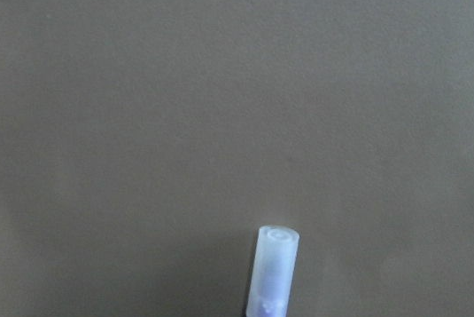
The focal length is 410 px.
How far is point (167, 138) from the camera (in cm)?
15.9
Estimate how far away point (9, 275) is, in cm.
16.5
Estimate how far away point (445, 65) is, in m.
0.158
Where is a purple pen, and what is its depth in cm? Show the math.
Pixel: (276, 245)
Endpoints: (251, 275), (291, 282)
Apparent size = sqrt((291 - 251)^2 + (282 - 275)^2) = 41 px
Real size: about 1.5 cm
Depth = focal length * real size / apparent size = 410 * 1.5 / 41 = 15.0 cm
